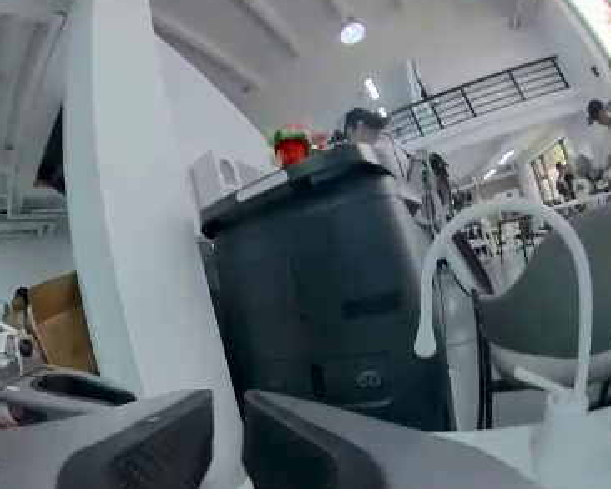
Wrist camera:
Question: What is the distance between the camera and the surface at column 226, row 159?
(A) 331.6 cm
(B) 207.3 cm
Answer: B

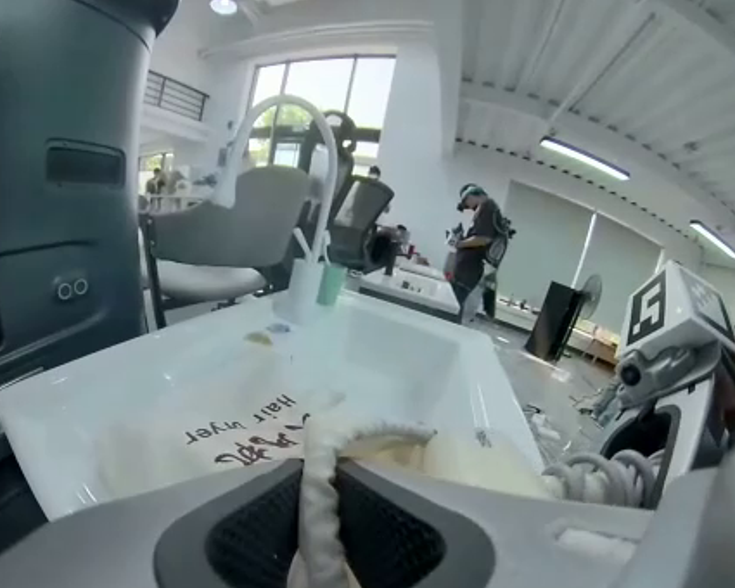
Question: What is the distance between the camera and the surface at column 80, row 388?
(A) 29.8 cm
(B) 64.0 cm
(C) 13.9 cm
Answer: C

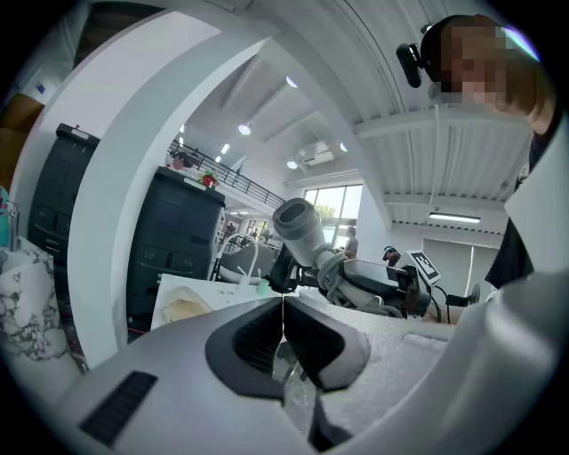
Question: What is the distance between the camera and the surface at column 300, row 147?
(A) 157.4 cm
(B) 290.4 cm
(C) 989.0 cm
(D) 535.9 cm
Answer: D

